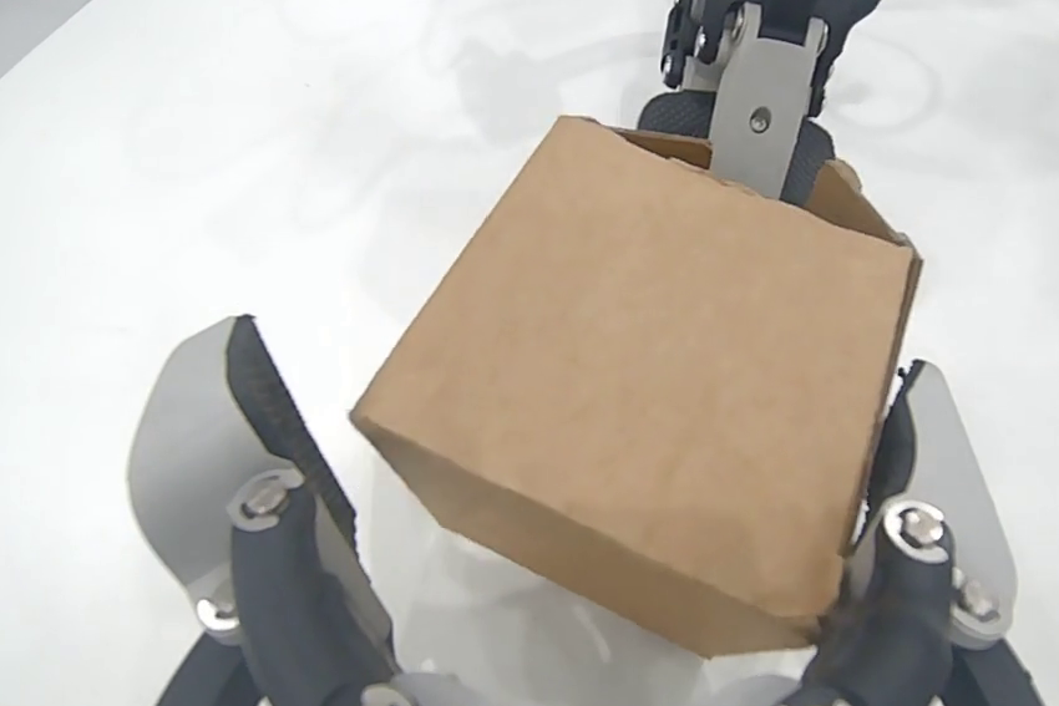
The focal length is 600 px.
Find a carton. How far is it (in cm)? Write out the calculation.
Position in the image: (634, 392)
Edge pixels: (459, 256), (868, 461)
Size in the image = √((868 - 459)² + (461 - 256)²) = 457 px
Actual size ≈ 8.7 cm
Depth = focal length × actual size / size in the image = 600 × 8.7 / 457 = 11.4 cm
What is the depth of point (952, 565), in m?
0.079
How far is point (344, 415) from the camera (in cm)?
17.8
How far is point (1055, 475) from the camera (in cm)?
18.4
